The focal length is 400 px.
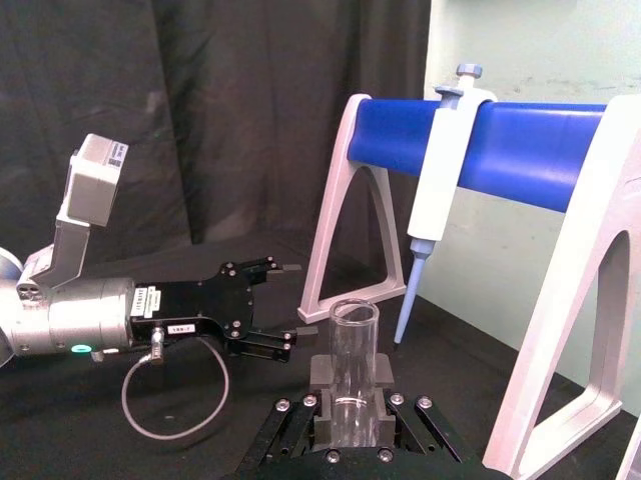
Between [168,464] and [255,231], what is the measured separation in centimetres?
53.7

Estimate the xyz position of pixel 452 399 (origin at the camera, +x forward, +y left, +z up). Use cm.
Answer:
(38.7, -13.1, -15.7)

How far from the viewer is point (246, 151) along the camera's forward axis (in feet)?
2.432

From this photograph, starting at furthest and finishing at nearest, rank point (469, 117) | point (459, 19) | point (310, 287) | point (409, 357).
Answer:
point (459, 19) > point (310, 287) > point (409, 357) > point (469, 117)

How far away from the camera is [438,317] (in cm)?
51.6

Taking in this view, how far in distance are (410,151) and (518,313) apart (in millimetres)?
540

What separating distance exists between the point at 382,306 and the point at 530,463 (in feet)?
0.903

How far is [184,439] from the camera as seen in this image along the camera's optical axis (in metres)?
0.339

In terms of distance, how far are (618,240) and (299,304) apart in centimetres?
37.3

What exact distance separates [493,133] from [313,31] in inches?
20.79

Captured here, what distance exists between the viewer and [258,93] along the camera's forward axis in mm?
711

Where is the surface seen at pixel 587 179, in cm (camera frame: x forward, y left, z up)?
(23.2, -15.9, 3.6)

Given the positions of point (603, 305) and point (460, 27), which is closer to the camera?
point (603, 305)

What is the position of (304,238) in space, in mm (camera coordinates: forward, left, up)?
(778, 29, 4)

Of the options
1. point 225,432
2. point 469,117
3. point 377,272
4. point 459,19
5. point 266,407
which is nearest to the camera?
point 469,117

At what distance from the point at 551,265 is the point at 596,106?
4.02 inches

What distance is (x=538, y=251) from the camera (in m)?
0.696

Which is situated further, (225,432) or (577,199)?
(225,432)

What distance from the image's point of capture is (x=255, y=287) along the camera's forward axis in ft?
1.929

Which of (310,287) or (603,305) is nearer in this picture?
(603,305)

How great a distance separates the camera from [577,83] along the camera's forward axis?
23.06 inches

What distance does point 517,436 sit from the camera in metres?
0.267

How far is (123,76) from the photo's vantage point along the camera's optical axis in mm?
596
